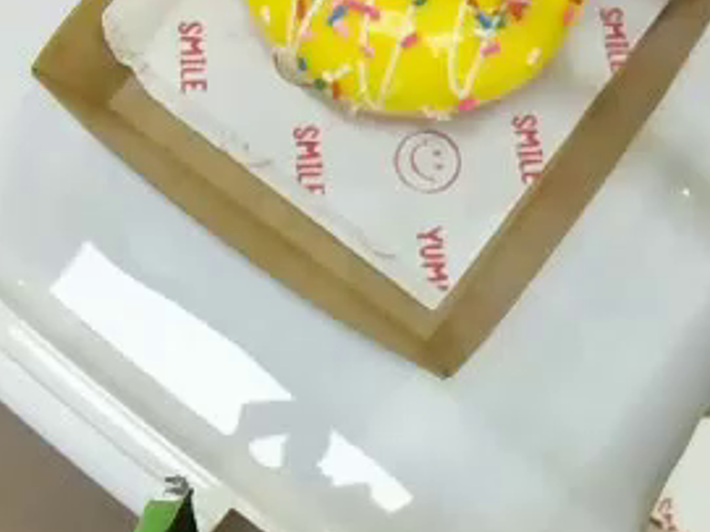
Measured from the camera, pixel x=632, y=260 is 0.244 metres away.
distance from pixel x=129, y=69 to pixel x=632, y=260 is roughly 0.141 metres
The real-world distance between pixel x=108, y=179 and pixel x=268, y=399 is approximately 0.070 metres.
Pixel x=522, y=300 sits 0.241 metres from the camera.
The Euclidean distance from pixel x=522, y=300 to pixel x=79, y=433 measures 0.115 metres.
